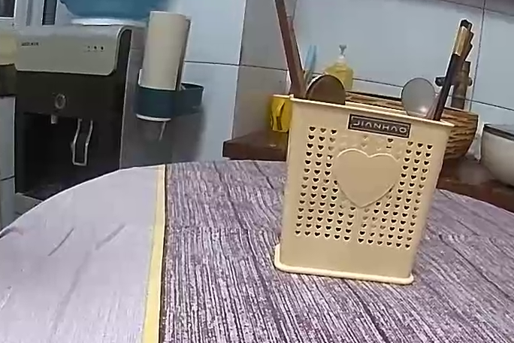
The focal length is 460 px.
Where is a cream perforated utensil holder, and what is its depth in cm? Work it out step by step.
Pixel: (364, 169)
Opposite edges: (286, 183), (429, 200)
Apparent size = √((429 − 286)² + (200 − 183)²) = 144 px
Physical size ≈ 12.7 cm
Depth = focal length × physical size ÷ apparent size = 460 × 12.7 ÷ 144 = 40.6 cm
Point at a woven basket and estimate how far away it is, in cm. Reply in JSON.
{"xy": [464, 121], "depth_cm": 97.8}
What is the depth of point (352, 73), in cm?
133.5
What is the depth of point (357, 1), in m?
1.275
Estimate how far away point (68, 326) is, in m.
0.284
